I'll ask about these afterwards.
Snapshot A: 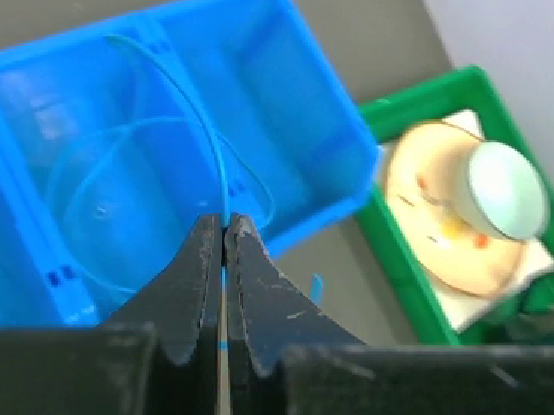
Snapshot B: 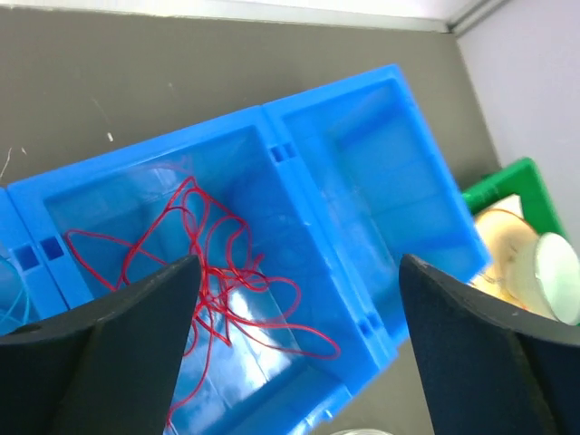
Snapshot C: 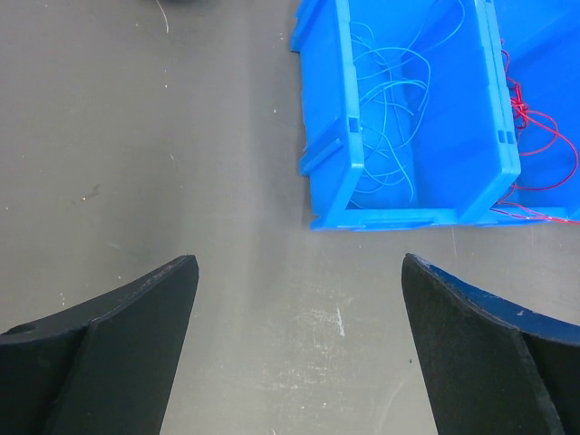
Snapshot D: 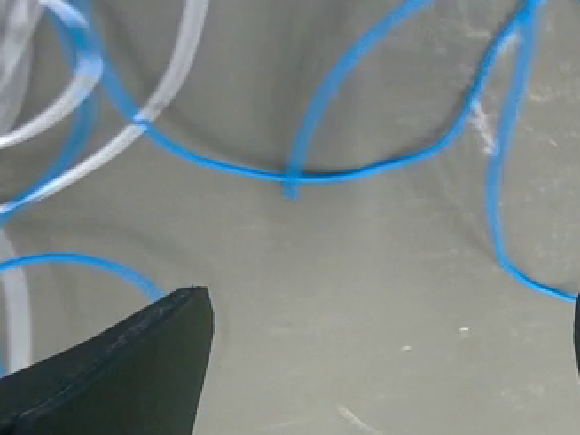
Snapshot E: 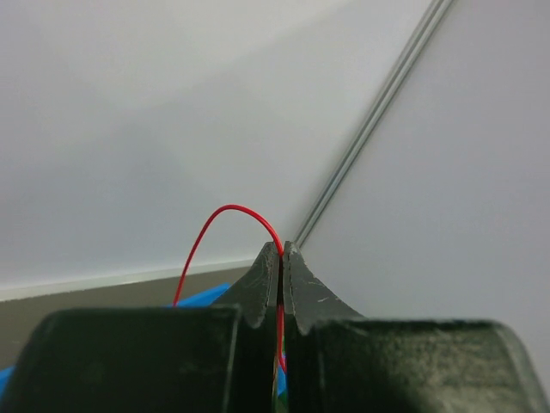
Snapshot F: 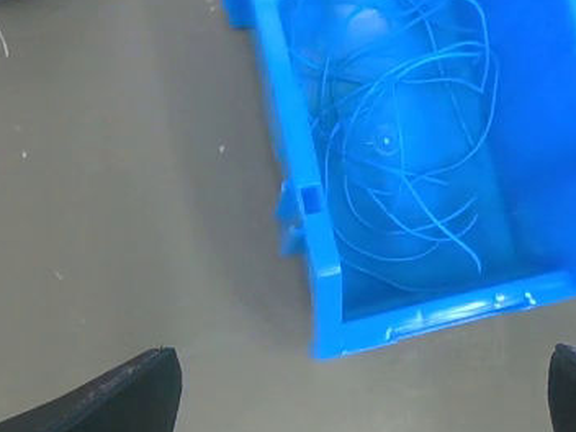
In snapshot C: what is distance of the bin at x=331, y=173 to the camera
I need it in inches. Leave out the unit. 11.5
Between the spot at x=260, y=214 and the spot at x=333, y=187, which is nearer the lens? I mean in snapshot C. spot at x=333, y=187
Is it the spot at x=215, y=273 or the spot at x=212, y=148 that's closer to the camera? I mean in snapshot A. spot at x=215, y=273
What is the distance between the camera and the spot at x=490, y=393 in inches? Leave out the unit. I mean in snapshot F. 14.2
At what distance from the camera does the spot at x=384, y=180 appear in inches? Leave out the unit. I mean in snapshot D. 8.5
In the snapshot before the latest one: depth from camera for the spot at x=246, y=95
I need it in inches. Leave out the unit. 25.5
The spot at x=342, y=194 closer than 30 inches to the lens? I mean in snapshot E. Nope
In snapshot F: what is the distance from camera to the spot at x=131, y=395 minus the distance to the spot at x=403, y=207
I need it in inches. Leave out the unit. -10.0
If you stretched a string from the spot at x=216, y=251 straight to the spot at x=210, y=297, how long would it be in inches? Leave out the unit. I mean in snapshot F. 1.0
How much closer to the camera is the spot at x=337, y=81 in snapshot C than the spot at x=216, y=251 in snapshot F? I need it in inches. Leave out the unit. 3.7
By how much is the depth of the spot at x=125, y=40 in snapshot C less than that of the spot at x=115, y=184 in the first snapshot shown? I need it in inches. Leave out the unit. 8.5
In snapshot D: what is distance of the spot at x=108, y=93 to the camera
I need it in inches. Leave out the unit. 7.9
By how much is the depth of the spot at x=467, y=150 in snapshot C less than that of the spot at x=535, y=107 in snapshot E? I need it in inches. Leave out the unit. 10.9
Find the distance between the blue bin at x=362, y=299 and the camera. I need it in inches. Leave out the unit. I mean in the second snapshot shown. 9.9
